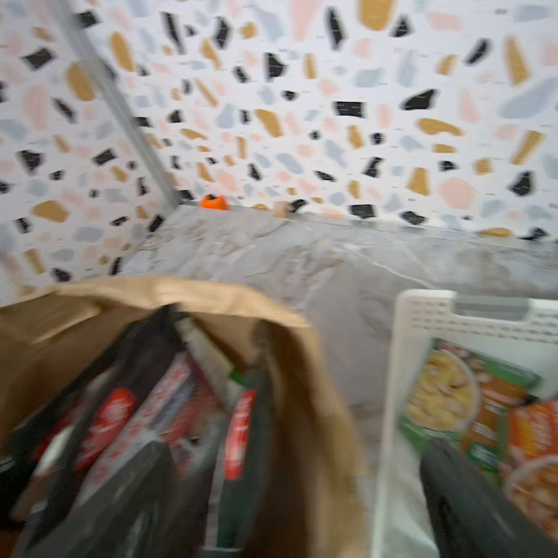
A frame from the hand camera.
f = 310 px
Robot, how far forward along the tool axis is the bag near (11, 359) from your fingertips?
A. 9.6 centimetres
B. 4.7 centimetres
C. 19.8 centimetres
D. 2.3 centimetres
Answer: A
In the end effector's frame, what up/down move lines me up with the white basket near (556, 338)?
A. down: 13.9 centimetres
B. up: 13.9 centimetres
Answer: A
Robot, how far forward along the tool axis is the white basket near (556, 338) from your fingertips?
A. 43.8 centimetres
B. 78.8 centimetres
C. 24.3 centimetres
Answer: C
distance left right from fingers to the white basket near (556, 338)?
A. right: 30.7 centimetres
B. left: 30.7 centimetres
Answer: A
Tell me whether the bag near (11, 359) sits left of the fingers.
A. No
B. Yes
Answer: B
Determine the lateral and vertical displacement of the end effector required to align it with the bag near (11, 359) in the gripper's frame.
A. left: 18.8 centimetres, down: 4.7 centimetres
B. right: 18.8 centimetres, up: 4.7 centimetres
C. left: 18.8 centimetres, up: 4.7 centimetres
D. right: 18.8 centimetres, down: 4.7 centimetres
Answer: A
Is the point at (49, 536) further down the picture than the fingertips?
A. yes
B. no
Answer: A
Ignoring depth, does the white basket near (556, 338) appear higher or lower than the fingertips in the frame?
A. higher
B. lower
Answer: A
